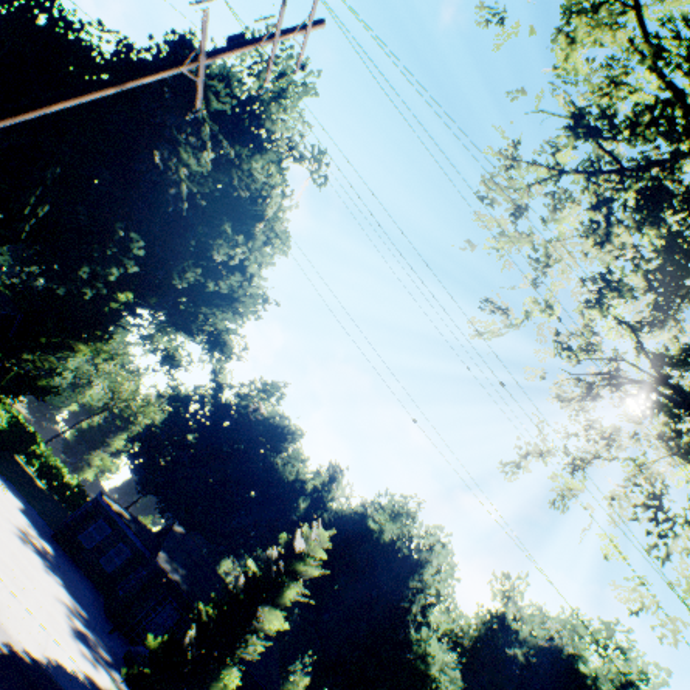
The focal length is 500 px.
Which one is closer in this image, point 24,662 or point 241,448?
point 24,662

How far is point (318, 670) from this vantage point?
43361 mm

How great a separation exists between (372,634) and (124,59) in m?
44.5

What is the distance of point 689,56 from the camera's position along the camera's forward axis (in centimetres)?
827

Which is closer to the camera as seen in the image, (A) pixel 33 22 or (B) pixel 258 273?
(A) pixel 33 22

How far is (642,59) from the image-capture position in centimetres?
1001

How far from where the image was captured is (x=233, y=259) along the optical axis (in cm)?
4724

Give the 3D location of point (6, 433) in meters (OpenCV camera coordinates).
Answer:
(-24.27, 6.36, 38.18)

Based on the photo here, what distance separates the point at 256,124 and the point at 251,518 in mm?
40153

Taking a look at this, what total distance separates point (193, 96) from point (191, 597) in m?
30.2

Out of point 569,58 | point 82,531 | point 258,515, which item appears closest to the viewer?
point 569,58

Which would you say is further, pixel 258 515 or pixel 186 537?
pixel 258 515

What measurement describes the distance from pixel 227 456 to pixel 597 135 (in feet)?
165

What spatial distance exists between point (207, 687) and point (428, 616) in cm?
3149

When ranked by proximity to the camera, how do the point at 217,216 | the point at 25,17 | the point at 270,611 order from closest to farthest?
the point at 270,611 → the point at 25,17 → the point at 217,216

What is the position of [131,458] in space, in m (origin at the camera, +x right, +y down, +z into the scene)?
(-22.64, 12.07, 55.37)

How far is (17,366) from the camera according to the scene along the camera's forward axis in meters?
40.9

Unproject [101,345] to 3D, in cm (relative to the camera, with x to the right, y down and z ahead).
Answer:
(-1985, -4, 4267)

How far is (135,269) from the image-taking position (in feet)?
119

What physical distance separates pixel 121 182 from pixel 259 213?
1486 cm

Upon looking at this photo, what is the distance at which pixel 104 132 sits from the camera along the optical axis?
32.1 m

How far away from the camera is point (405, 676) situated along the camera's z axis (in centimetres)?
3745

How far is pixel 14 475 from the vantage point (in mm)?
39069
